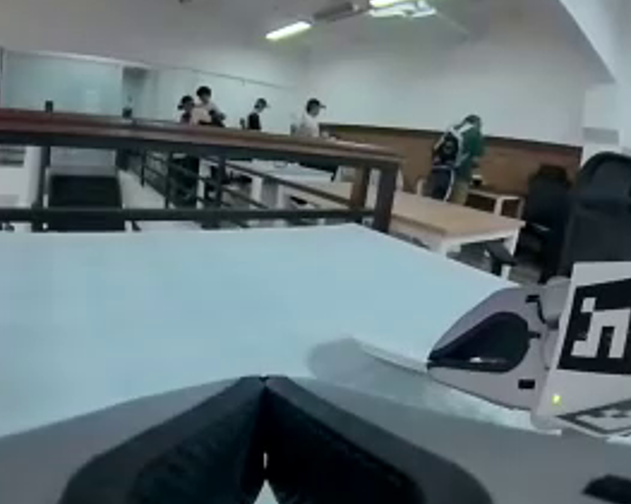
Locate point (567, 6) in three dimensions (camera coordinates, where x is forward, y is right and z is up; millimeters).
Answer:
(1869, 1735, 1536)

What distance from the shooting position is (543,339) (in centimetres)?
25.0

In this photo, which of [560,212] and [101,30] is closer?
[560,212]

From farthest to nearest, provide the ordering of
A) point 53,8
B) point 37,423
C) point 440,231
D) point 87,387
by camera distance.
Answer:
1. point 53,8
2. point 440,231
3. point 87,387
4. point 37,423

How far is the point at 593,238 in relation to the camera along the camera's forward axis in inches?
38.40

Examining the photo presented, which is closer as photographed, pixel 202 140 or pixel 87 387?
pixel 87 387

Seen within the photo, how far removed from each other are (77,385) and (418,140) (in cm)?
528.2

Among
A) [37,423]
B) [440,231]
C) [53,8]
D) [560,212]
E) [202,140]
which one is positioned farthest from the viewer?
[53,8]

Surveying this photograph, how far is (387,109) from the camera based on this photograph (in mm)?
5317

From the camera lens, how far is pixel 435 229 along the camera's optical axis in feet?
4.54

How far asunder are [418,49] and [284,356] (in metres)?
5.63

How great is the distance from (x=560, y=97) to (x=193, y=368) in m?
4.90

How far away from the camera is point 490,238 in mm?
1539

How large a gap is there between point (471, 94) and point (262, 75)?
328.5 cm

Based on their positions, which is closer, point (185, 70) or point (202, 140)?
point (202, 140)

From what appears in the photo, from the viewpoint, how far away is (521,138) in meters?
4.12

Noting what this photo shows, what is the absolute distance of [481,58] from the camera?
4.27 m

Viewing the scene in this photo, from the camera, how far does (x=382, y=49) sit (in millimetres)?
5209

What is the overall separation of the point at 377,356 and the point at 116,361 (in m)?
0.29

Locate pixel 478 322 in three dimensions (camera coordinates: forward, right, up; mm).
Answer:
(299, 136, -61)

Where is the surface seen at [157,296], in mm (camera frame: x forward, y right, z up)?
(472, -216, -66)

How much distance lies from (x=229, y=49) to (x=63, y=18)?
278.5 cm

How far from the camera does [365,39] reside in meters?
5.38
